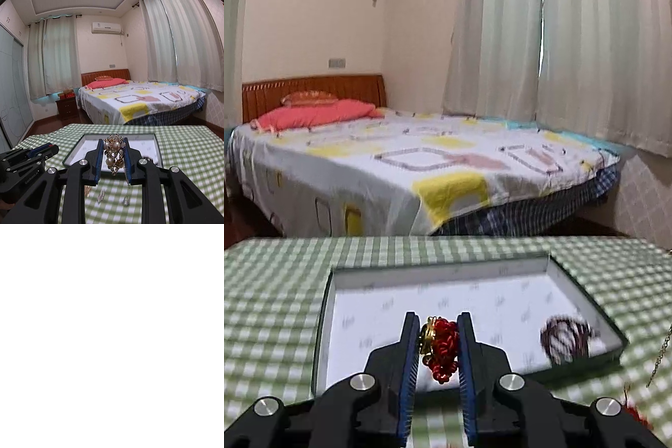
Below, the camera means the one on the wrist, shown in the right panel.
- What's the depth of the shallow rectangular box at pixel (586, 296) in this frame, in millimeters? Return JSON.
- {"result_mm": 374}
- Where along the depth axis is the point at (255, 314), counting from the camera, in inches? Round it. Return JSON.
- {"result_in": 14}
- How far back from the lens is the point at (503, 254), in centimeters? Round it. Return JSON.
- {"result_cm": 57}
